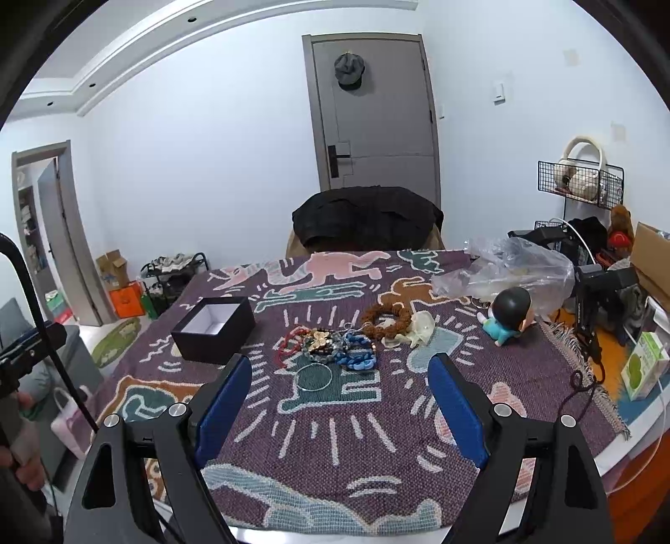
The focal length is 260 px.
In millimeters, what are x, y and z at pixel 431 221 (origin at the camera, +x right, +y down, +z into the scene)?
(303, -219, 787)

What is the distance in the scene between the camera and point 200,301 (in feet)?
1.44

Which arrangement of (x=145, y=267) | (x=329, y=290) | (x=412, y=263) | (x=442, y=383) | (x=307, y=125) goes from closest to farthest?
1. (x=442, y=383)
2. (x=329, y=290)
3. (x=412, y=263)
4. (x=307, y=125)
5. (x=145, y=267)

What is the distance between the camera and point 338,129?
1.55 metres

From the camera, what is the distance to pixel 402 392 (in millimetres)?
290

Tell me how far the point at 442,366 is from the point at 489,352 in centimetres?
28.6

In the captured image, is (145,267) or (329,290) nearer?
(329,290)

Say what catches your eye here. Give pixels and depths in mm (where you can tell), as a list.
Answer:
- jewelry (330, 347): 368 mm
- thin wire hoop (314, 376)
- cloth-covered bench (544, 376): 251 mm
- chunky blue chain (358, 359)
- open box (213, 330)

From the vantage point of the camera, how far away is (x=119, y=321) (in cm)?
199.4

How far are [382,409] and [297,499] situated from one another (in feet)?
0.46

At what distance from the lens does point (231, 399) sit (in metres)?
0.09

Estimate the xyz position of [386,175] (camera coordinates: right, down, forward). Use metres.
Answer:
(0.341, -0.811, 1.708)

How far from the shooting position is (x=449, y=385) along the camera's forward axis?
0.09 meters

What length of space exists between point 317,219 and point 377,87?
1.36m

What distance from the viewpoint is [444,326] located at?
392 mm

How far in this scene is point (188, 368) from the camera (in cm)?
35.7

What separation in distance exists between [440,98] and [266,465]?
198.9 centimetres

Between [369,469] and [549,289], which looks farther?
[549,289]
